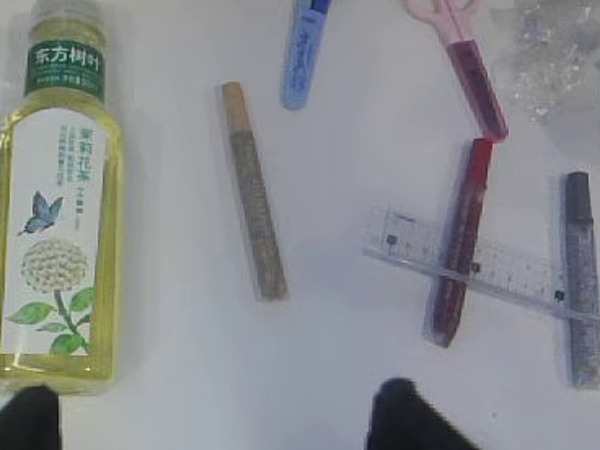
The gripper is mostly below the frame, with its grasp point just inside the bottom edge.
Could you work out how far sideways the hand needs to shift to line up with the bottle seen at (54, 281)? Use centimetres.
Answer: left: 6.8 cm
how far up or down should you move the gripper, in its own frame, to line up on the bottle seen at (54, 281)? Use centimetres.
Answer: down: 7.5 cm
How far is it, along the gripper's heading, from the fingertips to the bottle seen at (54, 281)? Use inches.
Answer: 8.6 in
